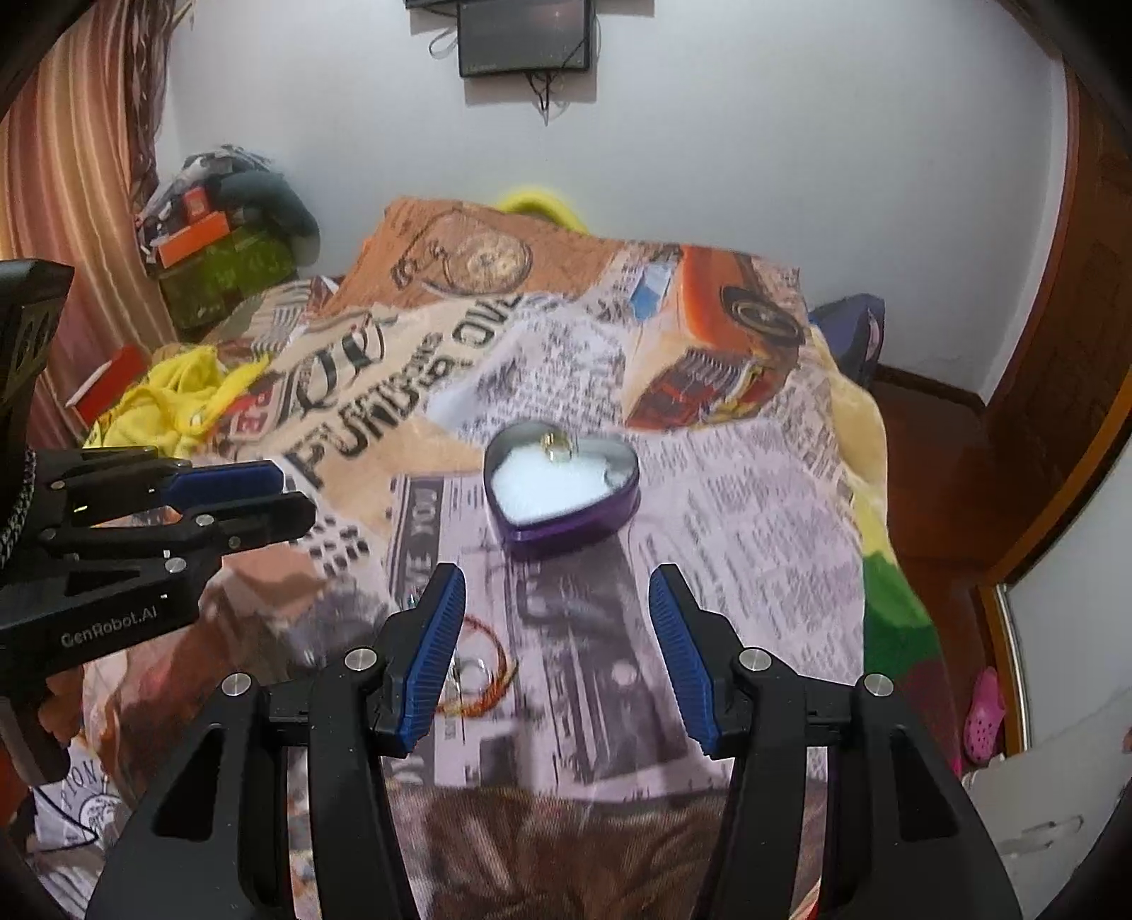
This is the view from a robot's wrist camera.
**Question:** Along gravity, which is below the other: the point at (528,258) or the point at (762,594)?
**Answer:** the point at (762,594)

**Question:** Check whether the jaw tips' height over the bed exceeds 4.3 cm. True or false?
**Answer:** true

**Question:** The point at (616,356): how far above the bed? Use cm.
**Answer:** roughly 1.8 cm

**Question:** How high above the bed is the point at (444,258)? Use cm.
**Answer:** roughly 2.6 cm

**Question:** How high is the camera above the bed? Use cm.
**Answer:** roughly 19.8 cm

